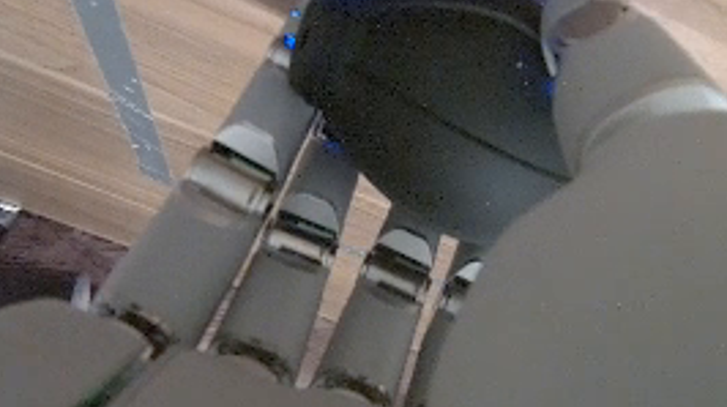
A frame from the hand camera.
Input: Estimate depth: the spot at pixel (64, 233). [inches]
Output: 23.5in
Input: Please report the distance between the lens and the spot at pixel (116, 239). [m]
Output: 0.579m
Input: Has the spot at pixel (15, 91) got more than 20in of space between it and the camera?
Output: Nope
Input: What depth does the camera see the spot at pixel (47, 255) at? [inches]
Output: 23.0in
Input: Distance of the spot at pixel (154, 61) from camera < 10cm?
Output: Nope
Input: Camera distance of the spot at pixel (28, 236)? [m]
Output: 0.590m
